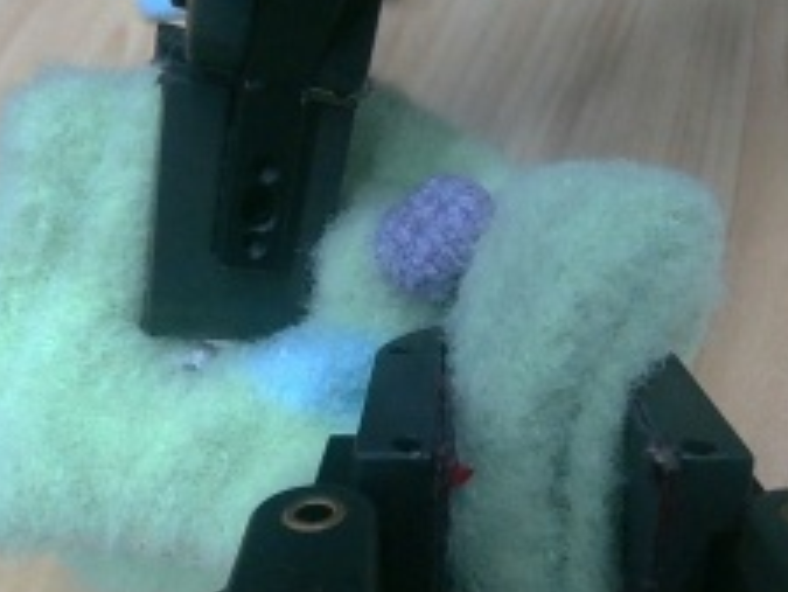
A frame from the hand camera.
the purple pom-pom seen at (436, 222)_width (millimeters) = 12
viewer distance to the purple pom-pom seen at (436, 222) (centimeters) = 10
